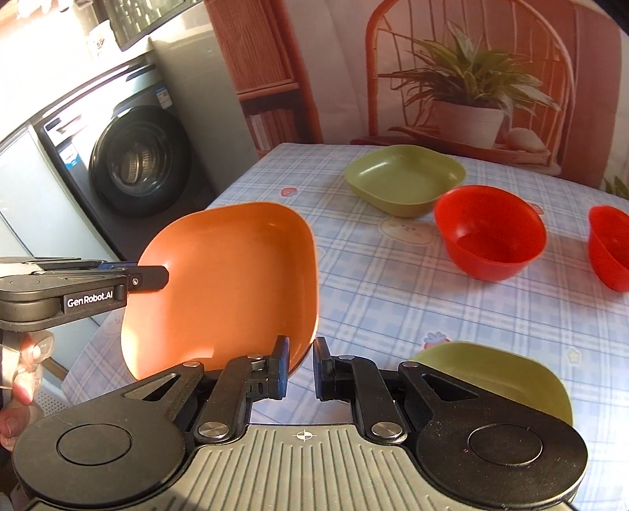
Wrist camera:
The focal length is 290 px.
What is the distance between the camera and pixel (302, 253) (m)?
That's 0.188 meters.
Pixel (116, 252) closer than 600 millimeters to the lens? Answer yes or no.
no
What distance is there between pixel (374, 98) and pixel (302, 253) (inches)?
Just about 18.5 inches.
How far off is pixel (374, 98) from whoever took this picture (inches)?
The camera is 19.3 inches from pixel (374, 98).
